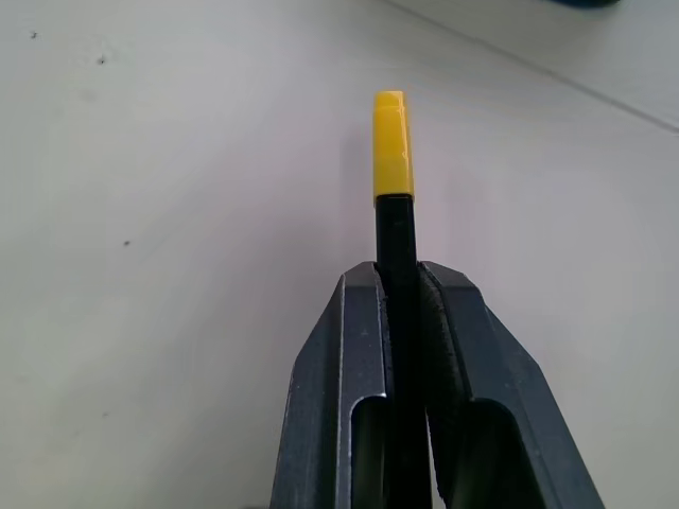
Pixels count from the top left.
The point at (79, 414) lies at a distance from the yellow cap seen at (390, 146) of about 0.11 m.
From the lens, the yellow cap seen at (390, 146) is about 0.10 m away.
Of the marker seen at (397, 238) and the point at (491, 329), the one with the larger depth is the marker seen at (397, 238).
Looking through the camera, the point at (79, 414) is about 0.11 m away.
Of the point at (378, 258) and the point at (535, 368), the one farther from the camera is the point at (378, 258).
